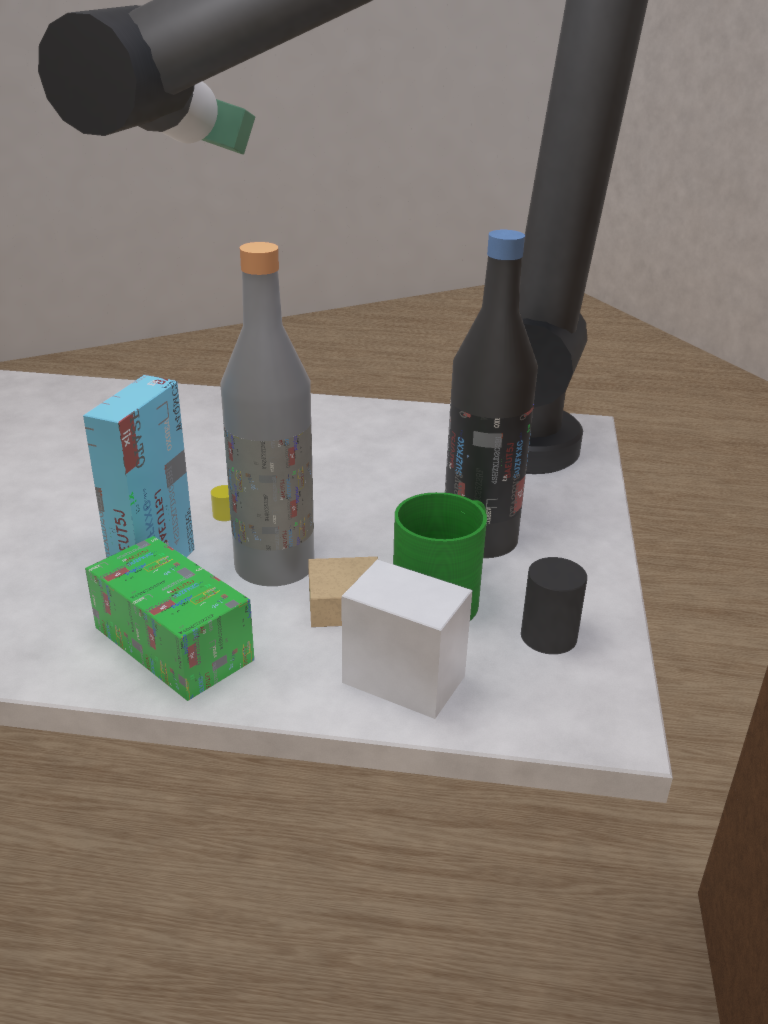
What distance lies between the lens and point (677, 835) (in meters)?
1.744

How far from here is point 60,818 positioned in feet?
5.736

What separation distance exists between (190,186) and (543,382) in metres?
2.923

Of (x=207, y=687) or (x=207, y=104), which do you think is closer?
(x=207, y=687)

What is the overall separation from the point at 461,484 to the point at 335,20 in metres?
3.208

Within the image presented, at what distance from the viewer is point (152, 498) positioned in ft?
2.696

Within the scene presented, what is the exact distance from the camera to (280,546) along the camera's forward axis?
84.5 centimetres

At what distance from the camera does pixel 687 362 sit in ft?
12.030

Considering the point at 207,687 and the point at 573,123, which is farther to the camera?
the point at 573,123

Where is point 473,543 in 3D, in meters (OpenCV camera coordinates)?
(0.074, 0.026, 0.782)

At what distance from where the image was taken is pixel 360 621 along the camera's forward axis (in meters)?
0.714

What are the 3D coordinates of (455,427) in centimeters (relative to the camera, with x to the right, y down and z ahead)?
(6.5, -7.7, 86.0)

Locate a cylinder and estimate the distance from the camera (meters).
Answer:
[220,503], 0.948 meters

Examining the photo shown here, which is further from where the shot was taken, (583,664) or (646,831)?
(646,831)

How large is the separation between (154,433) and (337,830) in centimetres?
114.6

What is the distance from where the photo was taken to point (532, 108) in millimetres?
4089

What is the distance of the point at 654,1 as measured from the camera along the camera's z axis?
3587 mm

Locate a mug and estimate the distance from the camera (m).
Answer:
[442,553], 0.775 m

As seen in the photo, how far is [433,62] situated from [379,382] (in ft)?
4.538
